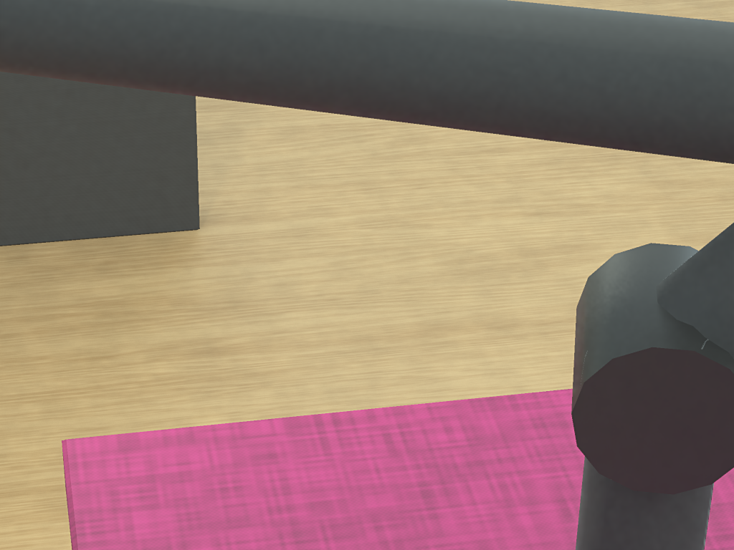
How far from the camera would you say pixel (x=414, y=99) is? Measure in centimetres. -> around 58.7 cm
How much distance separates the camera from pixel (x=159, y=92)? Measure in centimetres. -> around 260.4 cm
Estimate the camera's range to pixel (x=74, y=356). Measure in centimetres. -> around 246.6 cm
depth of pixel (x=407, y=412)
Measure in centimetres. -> around 86.0 cm
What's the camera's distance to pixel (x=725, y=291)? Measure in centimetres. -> around 56.1 cm
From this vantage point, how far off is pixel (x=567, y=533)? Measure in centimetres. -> around 79.2 cm
